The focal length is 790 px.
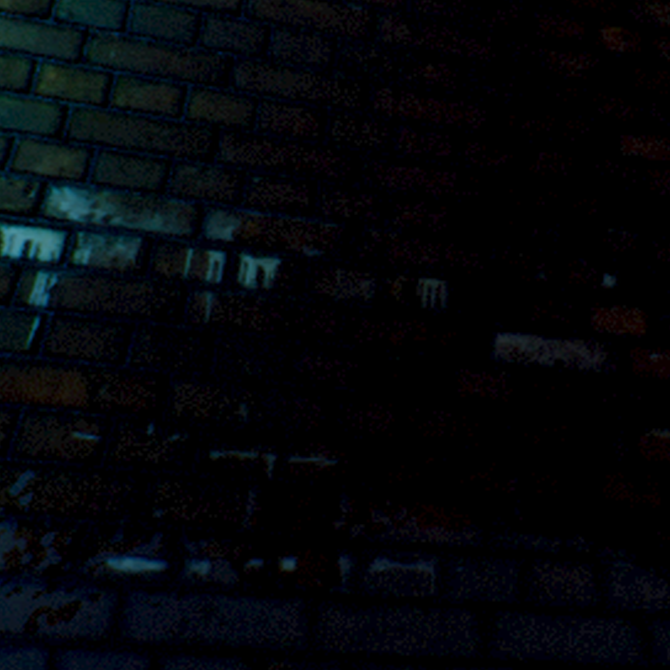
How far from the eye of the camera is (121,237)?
65.6 inches

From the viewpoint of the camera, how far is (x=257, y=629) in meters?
1.44

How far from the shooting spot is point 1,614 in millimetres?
1420

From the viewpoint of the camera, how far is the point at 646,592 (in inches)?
60.0

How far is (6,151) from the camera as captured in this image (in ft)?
5.56

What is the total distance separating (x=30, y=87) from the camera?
1.73 metres

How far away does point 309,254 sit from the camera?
5.56 feet

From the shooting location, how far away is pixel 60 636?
4.64 ft

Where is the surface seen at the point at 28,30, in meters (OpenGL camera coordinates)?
(-0.66, 0.68, -1.76)

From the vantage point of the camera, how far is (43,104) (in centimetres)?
173
